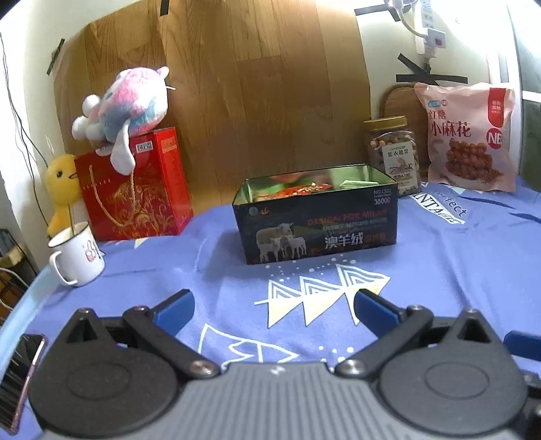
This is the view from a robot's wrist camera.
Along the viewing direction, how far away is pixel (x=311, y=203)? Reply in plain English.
Pixel (x=311, y=203) is at a depth of 29.1 cm.

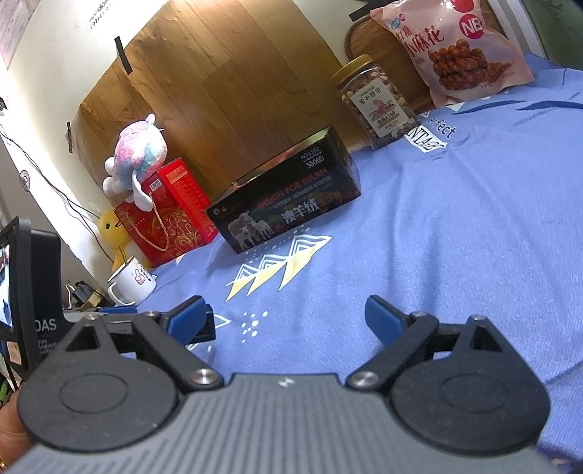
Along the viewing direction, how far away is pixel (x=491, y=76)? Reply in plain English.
Pixel (x=491, y=76) is at a depth of 27.2 cm.

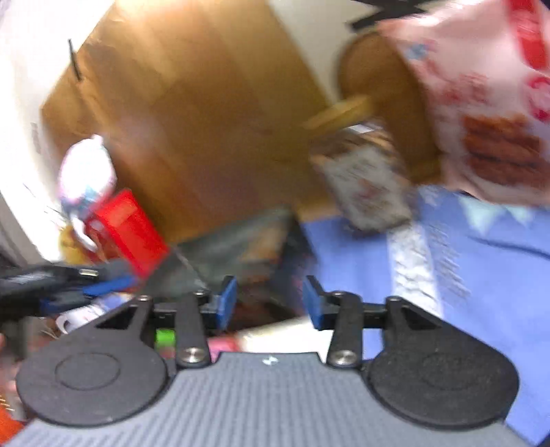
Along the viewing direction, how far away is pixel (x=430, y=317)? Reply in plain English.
Pixel (x=430, y=317) is at a depth of 6.9 cm.

